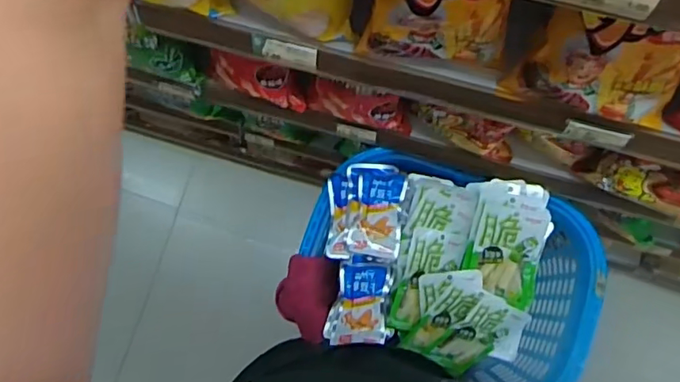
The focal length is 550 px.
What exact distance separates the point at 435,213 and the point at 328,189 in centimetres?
15.6

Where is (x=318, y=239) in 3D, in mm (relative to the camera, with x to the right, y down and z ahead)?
(-32, 71, 803)

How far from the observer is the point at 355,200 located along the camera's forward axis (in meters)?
0.777

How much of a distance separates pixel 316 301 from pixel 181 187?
843 mm

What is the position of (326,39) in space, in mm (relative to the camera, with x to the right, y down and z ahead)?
(-13, -147, 536)

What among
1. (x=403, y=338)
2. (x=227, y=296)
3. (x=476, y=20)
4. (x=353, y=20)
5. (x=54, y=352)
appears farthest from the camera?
(x=227, y=296)

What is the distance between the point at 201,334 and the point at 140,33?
1099mm

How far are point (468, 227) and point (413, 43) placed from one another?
348 mm

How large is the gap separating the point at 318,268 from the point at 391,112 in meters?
0.241

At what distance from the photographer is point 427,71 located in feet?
1.772

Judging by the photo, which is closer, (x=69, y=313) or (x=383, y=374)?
(x=69, y=313)

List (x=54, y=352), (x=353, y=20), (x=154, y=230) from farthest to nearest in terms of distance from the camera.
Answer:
(x=154, y=230)
(x=353, y=20)
(x=54, y=352)

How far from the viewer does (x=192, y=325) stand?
5.167 feet

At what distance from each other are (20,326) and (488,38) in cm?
42.0

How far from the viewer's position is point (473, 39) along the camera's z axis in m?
0.480

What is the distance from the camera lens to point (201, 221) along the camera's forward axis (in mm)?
1559

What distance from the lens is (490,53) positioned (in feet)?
1.651

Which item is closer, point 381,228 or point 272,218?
point 381,228

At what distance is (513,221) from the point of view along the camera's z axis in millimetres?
721

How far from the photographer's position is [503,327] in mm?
763

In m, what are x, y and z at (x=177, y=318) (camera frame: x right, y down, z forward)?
(-0.457, 0.359, 1.550)

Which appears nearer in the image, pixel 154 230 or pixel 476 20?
pixel 476 20

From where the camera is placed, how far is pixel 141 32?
27.12 inches
